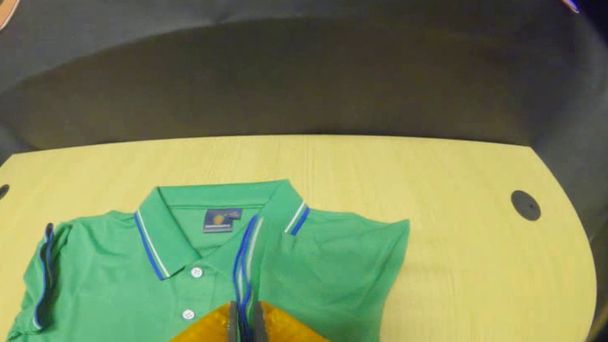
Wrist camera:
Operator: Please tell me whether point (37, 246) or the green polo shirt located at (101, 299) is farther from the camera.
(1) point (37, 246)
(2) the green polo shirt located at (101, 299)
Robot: 1
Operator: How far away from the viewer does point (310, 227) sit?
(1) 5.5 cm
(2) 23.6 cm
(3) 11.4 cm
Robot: 2
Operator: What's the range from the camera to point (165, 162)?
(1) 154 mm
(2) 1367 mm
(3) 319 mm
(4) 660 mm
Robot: 3
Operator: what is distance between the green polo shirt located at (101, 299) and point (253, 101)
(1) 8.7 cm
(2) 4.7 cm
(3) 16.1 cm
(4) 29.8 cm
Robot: 4
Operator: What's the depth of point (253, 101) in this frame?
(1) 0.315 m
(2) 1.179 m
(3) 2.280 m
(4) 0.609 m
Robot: 1
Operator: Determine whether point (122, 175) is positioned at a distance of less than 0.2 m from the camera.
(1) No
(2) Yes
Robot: 1
